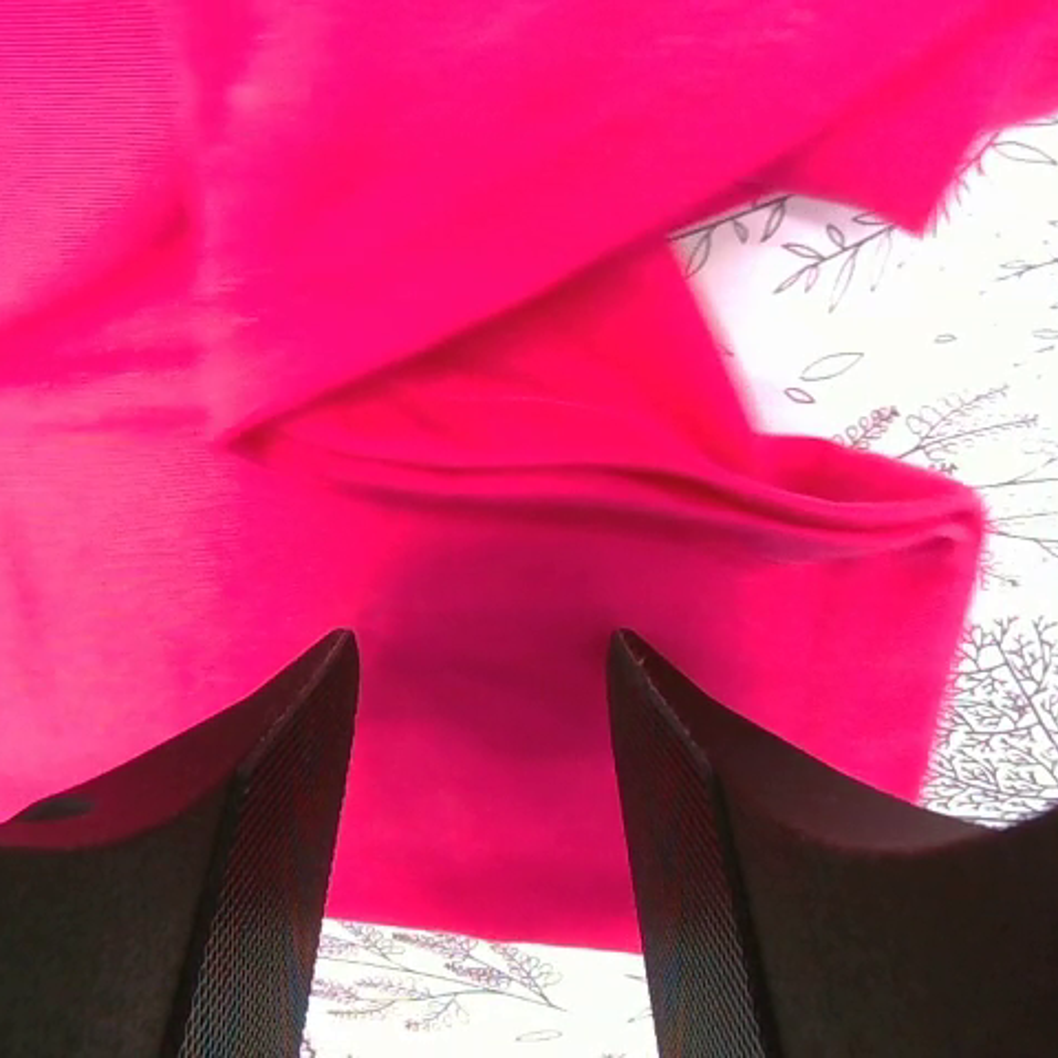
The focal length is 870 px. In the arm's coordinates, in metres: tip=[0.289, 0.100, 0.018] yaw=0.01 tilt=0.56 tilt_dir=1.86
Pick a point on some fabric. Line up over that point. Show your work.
Fabric: at (219, 331)
Where the gripper would land: (486, 634)
Offset right in the picture ~ -0.043 m
Offset up in the picture ~ 0.053 m
Picture right, in the arm's axes = (cos(yaw), sin(yaw)) = (cos(0.01), sin(0.01)) = (1.000, 0.010)
Picture up, in the arm's axes = (-sin(yaw), cos(yaw)) = (-0.010, 1.000)
Move = offset right * picture right + offset up * picture up = -0.043 * (1.000, 0.010) + 0.053 * (-0.010, 1.000) = (-0.044, 0.053) m
Goal = tip + move = (0.289, 0.100) + (-0.044, 0.053) = (0.245, 0.153) m
Length of the move = sqrt((-0.044)**2 + 0.053**2) = 0.069 m
Lined up to begin with (within 0.02 m)? 0.069 >= 0.02, so no
